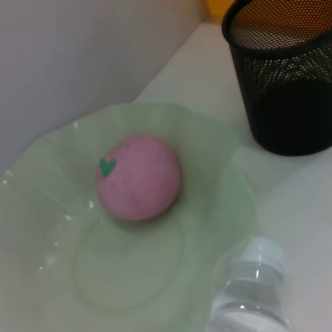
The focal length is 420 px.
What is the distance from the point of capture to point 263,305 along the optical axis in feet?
0.86

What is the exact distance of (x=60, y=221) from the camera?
1.153 feet

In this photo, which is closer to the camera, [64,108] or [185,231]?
[185,231]

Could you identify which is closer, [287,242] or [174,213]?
[287,242]

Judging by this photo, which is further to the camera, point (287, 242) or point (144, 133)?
point (144, 133)

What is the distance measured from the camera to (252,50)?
25.7 cm

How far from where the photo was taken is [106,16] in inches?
14.87

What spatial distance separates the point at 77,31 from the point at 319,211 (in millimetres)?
242

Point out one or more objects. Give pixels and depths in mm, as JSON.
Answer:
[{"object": "bottle cap", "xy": [257, 257], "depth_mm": 282}, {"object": "holder", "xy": [290, 76], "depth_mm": 264}]

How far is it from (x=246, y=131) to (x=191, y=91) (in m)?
0.08

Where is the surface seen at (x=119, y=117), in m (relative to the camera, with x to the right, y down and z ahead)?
(-0.038, -0.040, 0.344)

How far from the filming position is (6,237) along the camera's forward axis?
324 mm

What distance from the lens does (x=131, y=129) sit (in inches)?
13.47

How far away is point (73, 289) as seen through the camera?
31.4 centimetres

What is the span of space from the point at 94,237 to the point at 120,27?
0.19 meters

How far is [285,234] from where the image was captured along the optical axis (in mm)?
285

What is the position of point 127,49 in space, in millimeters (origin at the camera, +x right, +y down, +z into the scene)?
(-37, -112, 407)

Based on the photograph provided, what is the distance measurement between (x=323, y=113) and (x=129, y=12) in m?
0.21
